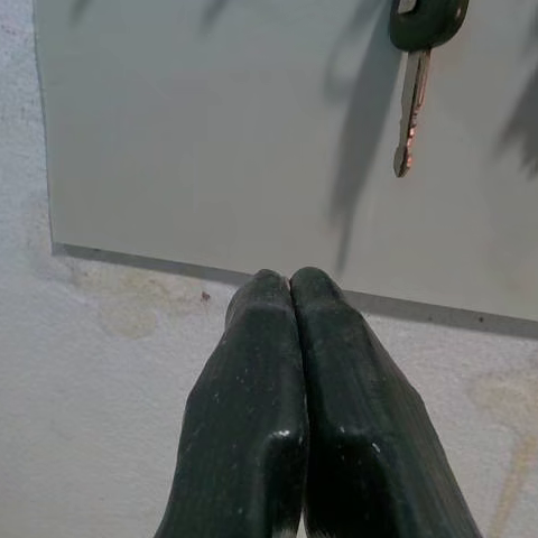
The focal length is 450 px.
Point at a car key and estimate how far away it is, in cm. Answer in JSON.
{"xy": [423, 25], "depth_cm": 15.3}
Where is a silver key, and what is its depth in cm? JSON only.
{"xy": [418, 61], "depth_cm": 16.5}
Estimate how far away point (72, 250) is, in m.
0.251
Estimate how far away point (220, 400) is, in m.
0.061
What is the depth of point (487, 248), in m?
0.193
